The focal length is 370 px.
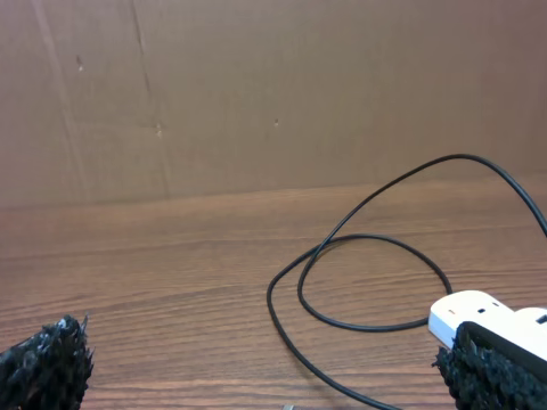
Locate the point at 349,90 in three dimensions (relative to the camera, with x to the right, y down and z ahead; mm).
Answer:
(121, -183, 589)

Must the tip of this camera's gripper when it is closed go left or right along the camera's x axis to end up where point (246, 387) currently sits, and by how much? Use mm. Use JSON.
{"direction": "left", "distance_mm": 22}

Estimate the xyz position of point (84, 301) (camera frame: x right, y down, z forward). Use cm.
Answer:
(-21.0, 10.7, 41.1)

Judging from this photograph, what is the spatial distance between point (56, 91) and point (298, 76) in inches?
15.00

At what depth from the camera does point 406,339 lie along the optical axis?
13.10 inches

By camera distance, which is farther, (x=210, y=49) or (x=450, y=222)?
(x=210, y=49)

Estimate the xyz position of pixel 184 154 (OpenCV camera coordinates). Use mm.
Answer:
(-151, -86, 627)

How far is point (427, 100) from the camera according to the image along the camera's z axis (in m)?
0.599

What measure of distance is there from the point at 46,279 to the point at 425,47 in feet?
2.043

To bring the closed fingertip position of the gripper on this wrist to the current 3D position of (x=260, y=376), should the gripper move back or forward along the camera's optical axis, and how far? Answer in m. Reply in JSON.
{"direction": "forward", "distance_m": 0.213}

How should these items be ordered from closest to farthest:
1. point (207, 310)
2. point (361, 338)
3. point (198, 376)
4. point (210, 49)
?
point (198, 376)
point (361, 338)
point (207, 310)
point (210, 49)

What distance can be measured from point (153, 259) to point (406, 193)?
0.405m

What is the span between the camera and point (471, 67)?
577mm

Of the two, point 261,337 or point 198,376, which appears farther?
point 261,337

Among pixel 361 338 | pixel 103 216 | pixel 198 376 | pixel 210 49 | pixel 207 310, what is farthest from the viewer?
pixel 103 216

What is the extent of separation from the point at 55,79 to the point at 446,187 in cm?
65.3

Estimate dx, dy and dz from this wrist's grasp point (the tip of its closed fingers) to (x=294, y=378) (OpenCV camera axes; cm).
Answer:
(1.7, 10.9, 20.9)

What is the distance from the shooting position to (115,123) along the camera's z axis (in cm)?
60.3

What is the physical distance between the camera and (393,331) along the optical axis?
34.2 centimetres

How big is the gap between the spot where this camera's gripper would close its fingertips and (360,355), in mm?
257

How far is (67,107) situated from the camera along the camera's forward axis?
0.590 m

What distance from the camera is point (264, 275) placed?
433mm

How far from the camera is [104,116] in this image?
1.961 ft

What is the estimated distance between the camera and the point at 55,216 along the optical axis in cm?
61.7

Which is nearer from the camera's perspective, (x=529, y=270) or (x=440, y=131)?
(x=529, y=270)

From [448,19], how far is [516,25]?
0.107 m

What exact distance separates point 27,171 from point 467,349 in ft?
2.372
